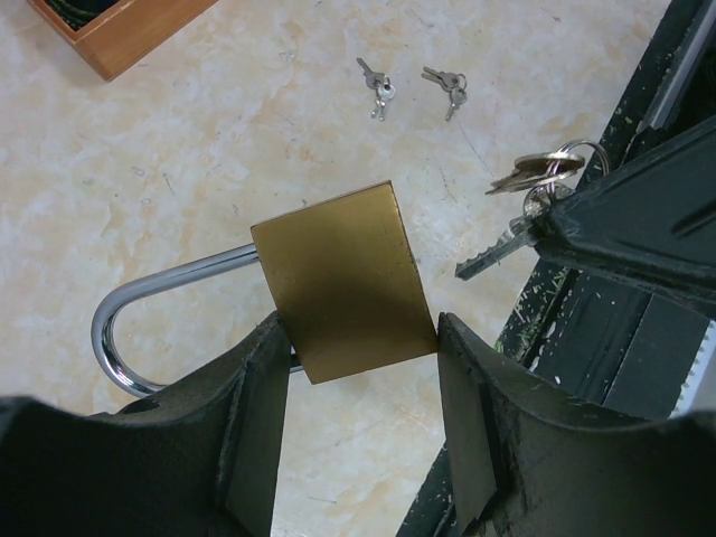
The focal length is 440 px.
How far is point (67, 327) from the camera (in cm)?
31.6
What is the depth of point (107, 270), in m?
0.325
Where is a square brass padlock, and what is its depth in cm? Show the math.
Pixel: (339, 265)
Edge pixels: (320, 203), (370, 368)
Size in the image = sqrt((370 - 320)^2 + (368 - 203)^2) = 172 px
Real size: about 5.5 cm
Distance from the camera = focal length * real size / size in the image = 440 * 5.5 / 172 = 14.1 cm
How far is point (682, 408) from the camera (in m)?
0.341
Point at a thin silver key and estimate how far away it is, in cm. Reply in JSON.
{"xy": [374, 78], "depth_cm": 36.7}
